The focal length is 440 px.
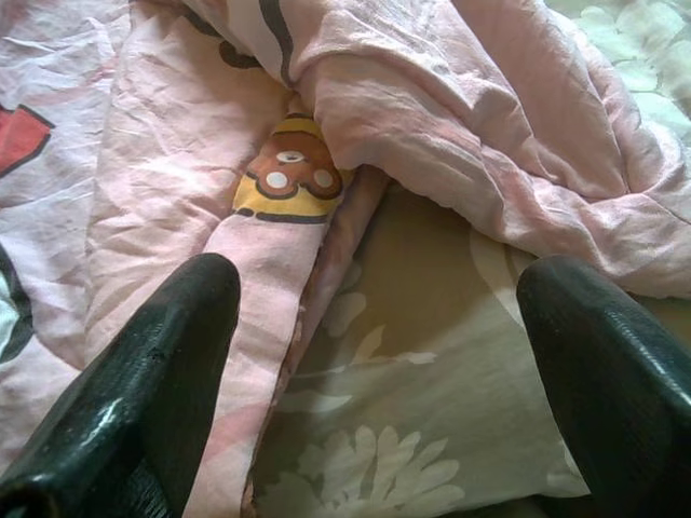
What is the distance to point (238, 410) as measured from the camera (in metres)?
0.16

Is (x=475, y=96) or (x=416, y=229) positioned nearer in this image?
(x=475, y=96)

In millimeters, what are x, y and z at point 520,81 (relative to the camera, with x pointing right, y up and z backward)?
(88, 91, -224)

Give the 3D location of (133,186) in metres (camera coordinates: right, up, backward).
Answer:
(-0.107, 0.036, -0.216)

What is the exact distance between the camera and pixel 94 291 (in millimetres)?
194

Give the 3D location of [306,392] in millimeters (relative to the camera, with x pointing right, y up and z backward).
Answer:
(-21, -66, -218)

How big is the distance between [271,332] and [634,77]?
0.27 metres

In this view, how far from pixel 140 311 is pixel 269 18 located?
174 mm

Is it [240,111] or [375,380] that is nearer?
[375,380]

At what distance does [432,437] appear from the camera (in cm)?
21.2

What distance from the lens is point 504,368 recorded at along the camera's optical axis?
0.21m

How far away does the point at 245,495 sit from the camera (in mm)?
146

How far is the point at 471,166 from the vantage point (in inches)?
7.63

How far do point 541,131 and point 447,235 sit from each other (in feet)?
0.23

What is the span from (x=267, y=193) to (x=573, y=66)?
0.16 m

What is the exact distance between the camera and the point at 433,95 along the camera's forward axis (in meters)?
0.19

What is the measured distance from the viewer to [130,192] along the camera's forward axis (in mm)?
214

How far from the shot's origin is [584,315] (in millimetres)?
75

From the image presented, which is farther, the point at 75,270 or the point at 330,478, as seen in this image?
the point at 75,270

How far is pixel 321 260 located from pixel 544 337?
0.433 ft

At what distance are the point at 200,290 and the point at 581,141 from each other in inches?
8.23
